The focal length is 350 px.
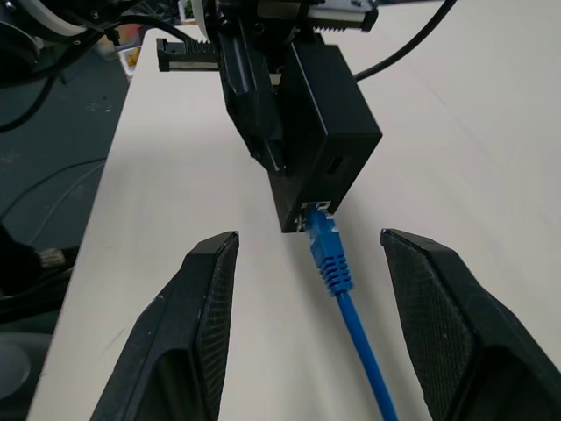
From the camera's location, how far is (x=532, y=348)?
0.189ft

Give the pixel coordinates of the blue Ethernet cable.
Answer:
[333, 263]

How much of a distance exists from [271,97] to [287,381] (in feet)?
0.525

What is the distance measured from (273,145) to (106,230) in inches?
8.52

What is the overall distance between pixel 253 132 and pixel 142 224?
19.4cm

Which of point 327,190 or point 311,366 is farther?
point 311,366

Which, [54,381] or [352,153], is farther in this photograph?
[54,381]

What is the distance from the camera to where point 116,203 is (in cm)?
30.6

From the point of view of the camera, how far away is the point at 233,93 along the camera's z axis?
13.0 cm

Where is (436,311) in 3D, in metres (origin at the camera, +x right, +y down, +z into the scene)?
(0.032, 0.020, 0.069)

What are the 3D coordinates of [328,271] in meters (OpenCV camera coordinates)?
(0.018, 0.021, 0.119)

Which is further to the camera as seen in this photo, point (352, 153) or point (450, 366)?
point (352, 153)

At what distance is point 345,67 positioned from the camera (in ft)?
0.400

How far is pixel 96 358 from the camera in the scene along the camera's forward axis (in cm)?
21.8

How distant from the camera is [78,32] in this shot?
233mm

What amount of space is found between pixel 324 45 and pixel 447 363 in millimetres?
108

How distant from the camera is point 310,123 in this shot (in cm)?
11.1

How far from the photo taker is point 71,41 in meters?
0.241
